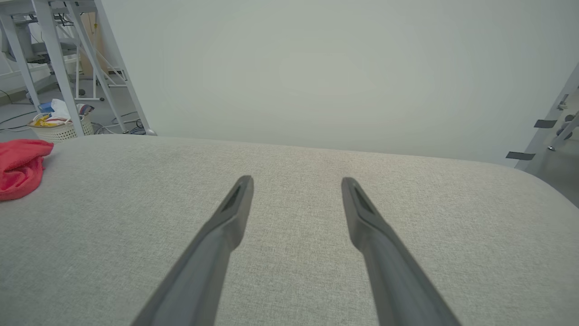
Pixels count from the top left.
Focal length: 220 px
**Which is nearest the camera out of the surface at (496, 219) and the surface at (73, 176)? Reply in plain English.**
The surface at (496, 219), it seems.

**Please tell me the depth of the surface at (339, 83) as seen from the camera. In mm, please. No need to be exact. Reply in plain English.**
The camera is 569 mm from the surface at (339, 83).

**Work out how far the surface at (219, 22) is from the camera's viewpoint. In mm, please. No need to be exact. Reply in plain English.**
About 555 mm.

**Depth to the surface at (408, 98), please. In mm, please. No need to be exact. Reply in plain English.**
About 549 mm from the camera.

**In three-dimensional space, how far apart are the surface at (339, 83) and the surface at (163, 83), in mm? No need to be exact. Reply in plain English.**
My estimate is 547 mm.

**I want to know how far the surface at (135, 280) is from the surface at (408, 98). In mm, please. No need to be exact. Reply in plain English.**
About 626 mm, straight-line.

